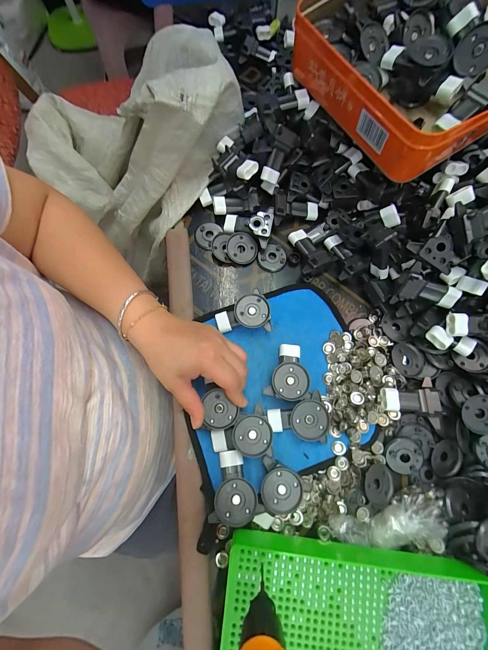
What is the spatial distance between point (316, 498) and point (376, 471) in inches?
2.94

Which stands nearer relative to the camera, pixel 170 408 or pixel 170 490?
pixel 170 408

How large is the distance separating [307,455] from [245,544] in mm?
107

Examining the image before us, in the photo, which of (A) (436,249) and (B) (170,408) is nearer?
(A) (436,249)

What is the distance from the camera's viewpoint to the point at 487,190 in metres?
0.299

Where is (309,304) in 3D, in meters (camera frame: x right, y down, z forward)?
(0.087, -0.027, 0.355)

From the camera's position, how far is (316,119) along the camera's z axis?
0.365 meters

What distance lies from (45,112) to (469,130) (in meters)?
0.808

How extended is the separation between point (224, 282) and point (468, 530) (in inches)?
14.57

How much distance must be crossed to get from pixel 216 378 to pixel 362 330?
0.675 feet

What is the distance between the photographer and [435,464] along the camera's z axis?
1.016 ft

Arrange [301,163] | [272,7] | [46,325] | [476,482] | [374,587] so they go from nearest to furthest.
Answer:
[46,325] < [374,587] < [476,482] < [301,163] < [272,7]

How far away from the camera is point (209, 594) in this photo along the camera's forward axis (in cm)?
27.3

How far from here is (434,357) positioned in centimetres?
32.8

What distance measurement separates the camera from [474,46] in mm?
294

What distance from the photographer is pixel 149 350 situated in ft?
0.872

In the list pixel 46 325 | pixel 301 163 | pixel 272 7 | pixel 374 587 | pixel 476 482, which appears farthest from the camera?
pixel 272 7

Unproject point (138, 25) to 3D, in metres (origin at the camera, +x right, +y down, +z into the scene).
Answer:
(-0.354, -1.004, 0.897)

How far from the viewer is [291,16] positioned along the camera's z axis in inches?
18.36

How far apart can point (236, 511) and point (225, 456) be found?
5.1 centimetres

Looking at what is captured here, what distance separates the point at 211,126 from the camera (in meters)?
0.359

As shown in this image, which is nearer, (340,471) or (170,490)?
(340,471)

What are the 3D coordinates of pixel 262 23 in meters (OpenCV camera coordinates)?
(0.032, -0.519, 0.461)
